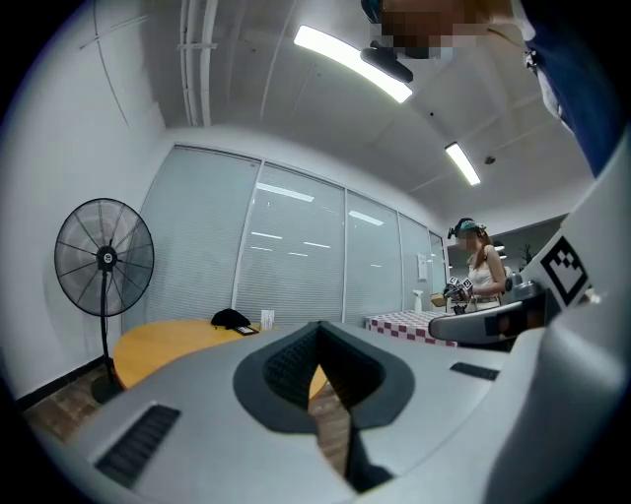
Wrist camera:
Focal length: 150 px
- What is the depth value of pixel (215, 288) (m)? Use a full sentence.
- Looking through the camera, pixel (215, 288) is about 1.072m away.
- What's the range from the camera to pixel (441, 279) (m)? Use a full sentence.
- Pixel (441, 279) lies at roughly 2.859m from the camera.
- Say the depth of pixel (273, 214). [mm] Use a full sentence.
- Measured from the camera, pixel (273, 214) is 1414mm away.
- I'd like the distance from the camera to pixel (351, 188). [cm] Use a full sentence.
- Relative to the camera, pixel (351, 188) sits at a depth of 193.9cm.
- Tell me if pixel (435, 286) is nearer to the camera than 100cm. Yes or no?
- No
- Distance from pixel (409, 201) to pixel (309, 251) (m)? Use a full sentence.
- Pixel (309, 251) and pixel (409, 201) sit about 2.553m from each other.
